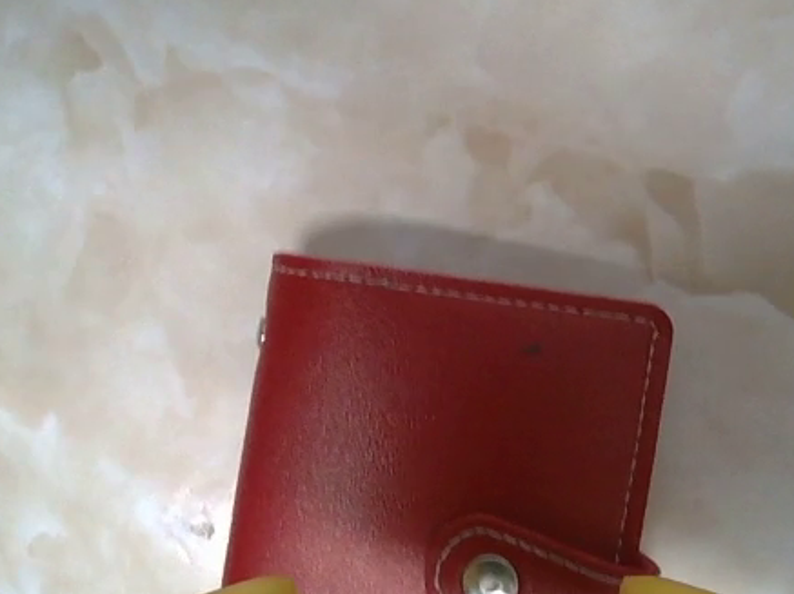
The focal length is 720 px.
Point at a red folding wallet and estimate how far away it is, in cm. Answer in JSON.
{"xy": [451, 435], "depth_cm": 12.5}
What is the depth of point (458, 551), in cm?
12.4
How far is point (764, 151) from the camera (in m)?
0.132
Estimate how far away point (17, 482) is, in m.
0.166
